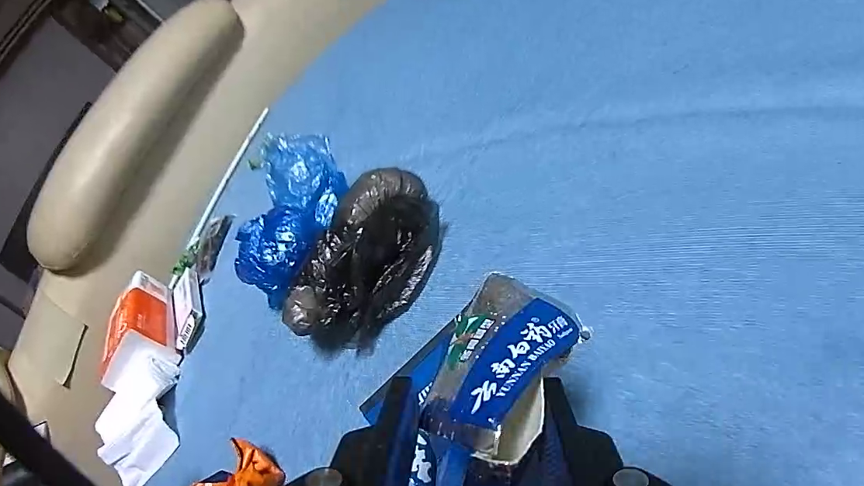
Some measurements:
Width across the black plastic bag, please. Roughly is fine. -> My estimate is 0.07 m.
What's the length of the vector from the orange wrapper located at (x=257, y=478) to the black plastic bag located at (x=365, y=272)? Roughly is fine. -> Roughly 0.14 m in a straight line.
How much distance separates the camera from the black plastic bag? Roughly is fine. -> Depth: 0.26 m.
